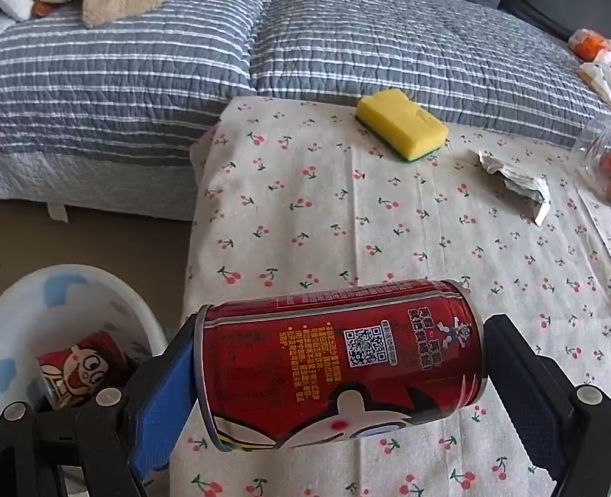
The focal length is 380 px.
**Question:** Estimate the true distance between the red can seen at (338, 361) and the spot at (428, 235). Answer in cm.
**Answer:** Approximately 23.3 cm

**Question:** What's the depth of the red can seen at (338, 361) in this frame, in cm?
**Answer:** Approximately 9.5 cm

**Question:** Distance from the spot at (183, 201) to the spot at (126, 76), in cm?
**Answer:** Approximately 20.6 cm

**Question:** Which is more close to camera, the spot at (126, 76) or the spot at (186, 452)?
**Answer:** The spot at (186, 452)

